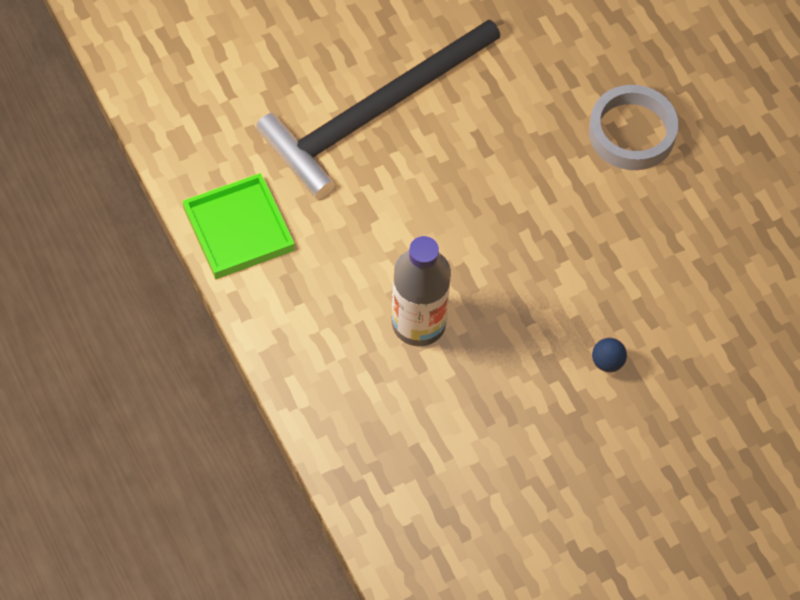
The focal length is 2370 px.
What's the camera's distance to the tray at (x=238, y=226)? 2.56 meters
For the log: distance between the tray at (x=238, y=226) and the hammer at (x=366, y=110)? 0.20 meters
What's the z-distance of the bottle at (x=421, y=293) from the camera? 2.40 meters
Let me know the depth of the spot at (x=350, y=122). 2.61 meters
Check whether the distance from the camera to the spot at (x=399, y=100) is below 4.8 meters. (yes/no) yes
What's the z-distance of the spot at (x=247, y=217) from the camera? 2.57 meters
